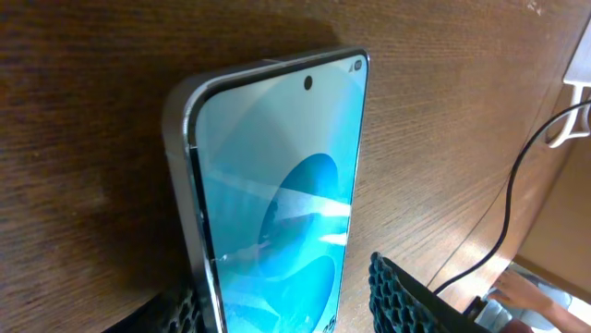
[INFO] shift to point the jaws at the phone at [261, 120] (metres): 0.007 left, then 0.052 up
